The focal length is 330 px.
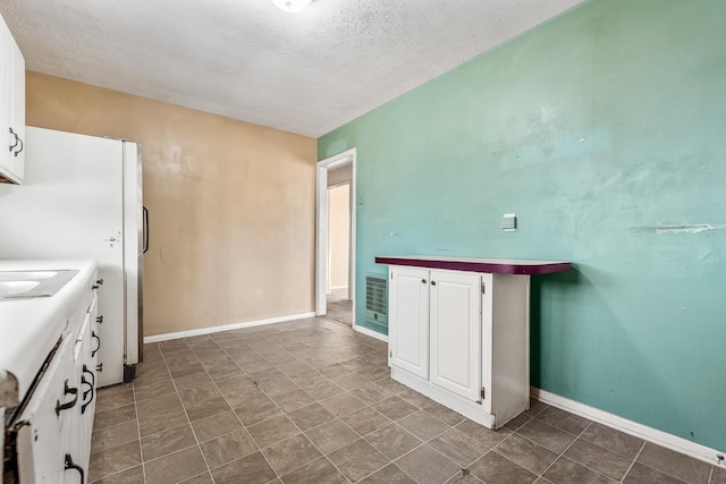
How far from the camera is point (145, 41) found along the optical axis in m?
2.58

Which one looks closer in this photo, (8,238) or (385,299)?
(8,238)

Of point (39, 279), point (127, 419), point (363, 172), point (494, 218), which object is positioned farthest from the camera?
point (363, 172)

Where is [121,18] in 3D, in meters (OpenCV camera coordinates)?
(-1.70, -1.57, 2.32)

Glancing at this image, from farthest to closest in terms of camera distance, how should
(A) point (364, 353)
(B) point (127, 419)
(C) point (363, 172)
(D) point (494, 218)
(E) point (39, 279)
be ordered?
(C) point (363, 172) > (A) point (364, 353) > (D) point (494, 218) > (B) point (127, 419) > (E) point (39, 279)

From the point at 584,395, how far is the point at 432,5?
2767mm

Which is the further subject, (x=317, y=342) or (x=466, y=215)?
(x=317, y=342)

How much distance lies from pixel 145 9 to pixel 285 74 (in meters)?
1.13

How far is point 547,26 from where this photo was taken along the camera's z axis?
233 cm

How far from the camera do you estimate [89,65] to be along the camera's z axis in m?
2.93

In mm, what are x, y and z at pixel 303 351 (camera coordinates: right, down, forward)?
(-600, 1108, 3324)

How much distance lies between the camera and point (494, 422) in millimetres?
2004

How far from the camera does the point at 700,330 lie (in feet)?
5.80

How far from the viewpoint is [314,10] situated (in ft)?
7.32

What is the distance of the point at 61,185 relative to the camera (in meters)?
2.40

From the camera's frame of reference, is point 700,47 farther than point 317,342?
No

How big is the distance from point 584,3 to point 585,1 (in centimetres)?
1

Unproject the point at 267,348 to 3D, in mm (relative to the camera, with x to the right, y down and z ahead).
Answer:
(-997, 1109, 3434)

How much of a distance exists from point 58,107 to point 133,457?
129 inches

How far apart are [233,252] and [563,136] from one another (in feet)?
12.0

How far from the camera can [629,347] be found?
200cm

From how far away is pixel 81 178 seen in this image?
245 cm

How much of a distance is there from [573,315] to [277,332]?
3.09 meters
